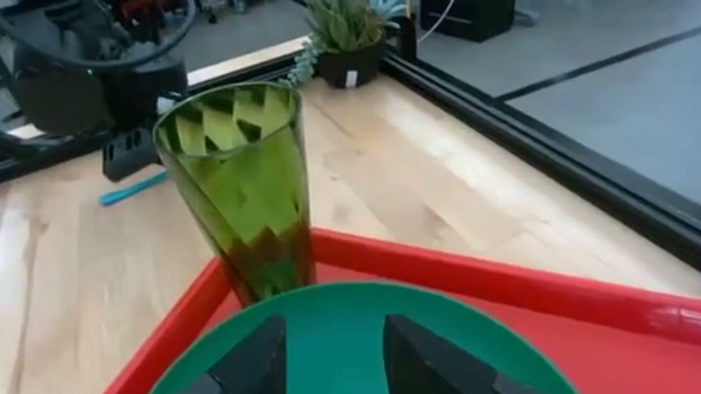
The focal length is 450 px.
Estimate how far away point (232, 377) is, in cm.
7.1
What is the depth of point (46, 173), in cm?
59.8
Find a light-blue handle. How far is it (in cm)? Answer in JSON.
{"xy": [114, 197], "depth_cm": 51.8}
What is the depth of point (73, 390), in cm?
33.4
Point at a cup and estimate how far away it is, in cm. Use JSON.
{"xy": [229, 133], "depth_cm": 30.6}
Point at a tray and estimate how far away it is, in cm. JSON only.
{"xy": [638, 344], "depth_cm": 27.9}
